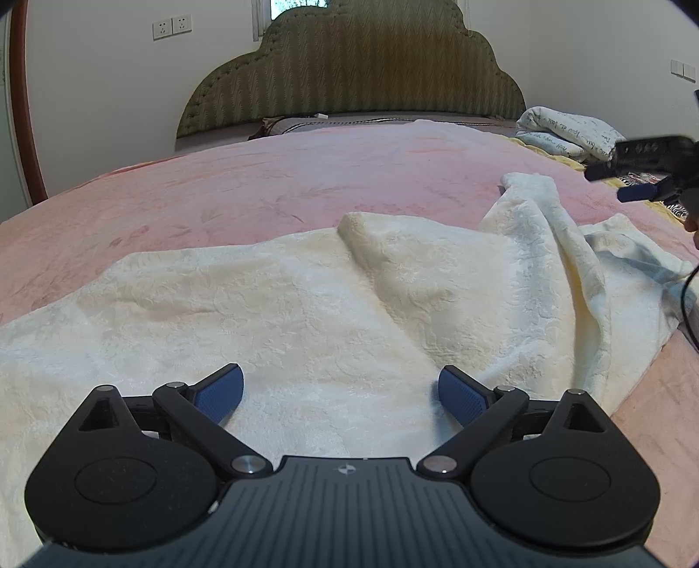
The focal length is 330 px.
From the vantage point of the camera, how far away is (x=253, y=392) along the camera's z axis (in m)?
0.137

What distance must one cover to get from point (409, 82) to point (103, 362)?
166.5 centimetres

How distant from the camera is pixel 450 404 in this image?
0.125 m

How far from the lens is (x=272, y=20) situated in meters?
1.006

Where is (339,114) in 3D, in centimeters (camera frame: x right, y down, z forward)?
(-5.4, -81.1, 131.9)

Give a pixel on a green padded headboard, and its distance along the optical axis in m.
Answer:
[350, 74], 1.232 m

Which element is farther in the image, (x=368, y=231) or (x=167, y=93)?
(x=167, y=93)

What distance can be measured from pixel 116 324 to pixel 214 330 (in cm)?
6.6

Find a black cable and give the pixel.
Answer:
(683, 301)

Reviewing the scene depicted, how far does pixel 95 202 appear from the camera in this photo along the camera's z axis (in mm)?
380

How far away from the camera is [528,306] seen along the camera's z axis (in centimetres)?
16.3

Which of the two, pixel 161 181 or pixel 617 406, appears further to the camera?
pixel 161 181

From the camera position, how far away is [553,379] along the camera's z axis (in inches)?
4.95

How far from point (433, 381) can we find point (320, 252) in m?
0.112

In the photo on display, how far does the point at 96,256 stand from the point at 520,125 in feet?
3.747

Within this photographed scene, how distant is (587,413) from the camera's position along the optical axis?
2.81 inches

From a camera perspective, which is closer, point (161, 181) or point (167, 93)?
point (161, 181)

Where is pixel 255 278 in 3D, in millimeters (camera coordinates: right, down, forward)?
(-56, -9, 186)

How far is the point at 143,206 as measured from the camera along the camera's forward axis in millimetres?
348

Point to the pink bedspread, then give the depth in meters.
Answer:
(262, 174), 0.416 meters
